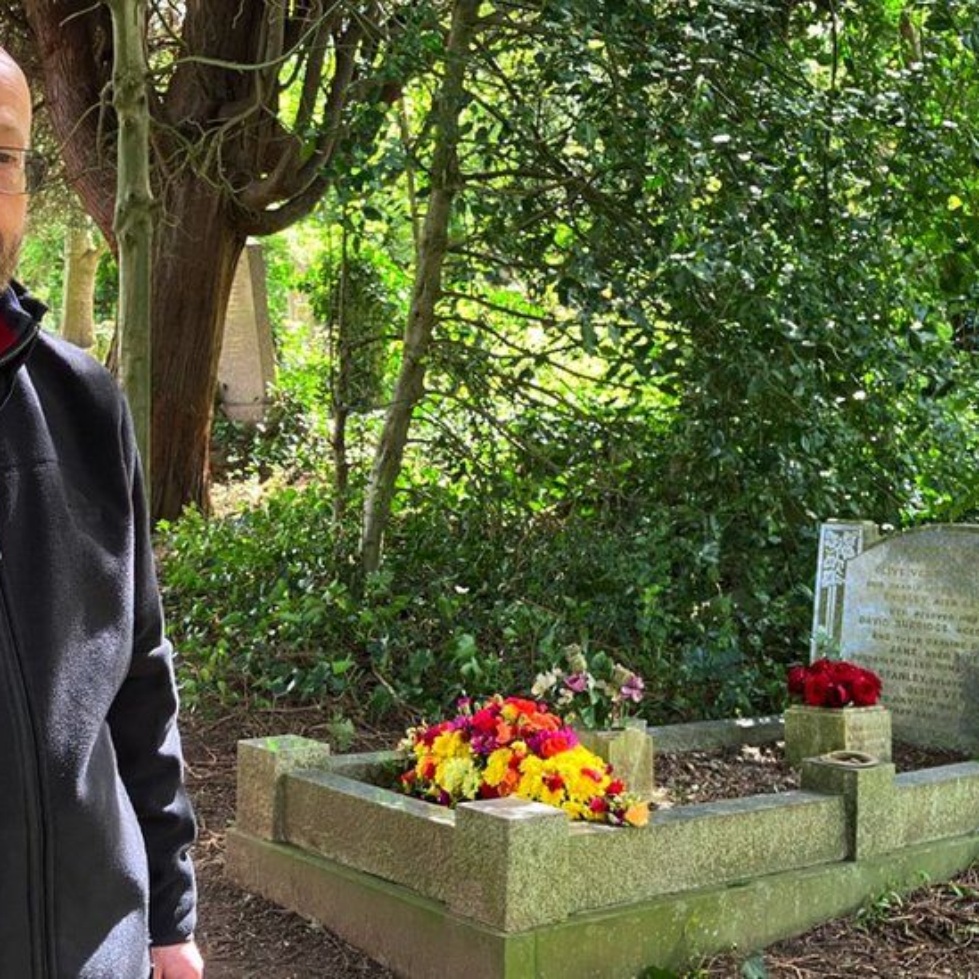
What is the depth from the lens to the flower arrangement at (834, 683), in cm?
559.8
